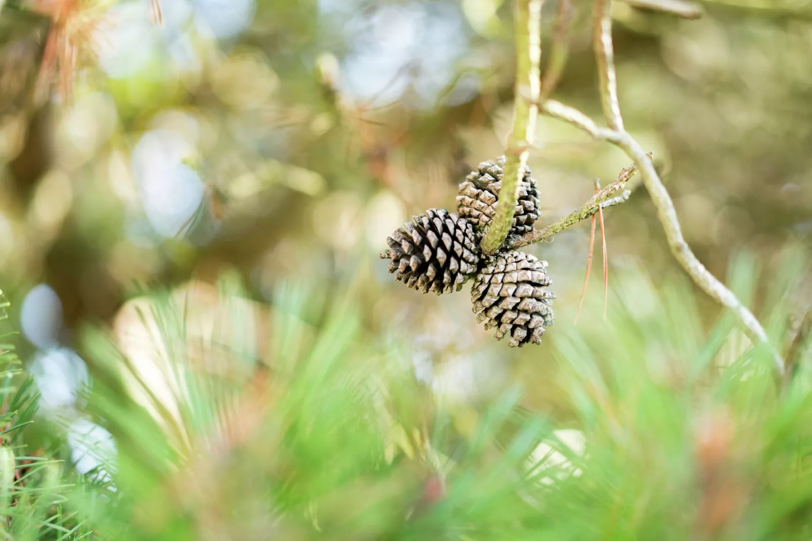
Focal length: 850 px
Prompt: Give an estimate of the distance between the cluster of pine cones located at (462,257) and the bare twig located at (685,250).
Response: 104 mm

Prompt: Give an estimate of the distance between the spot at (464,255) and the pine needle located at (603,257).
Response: 69 mm

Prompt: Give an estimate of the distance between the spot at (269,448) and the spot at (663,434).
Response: 180 mm

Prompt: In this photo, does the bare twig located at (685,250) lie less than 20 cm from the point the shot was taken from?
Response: no

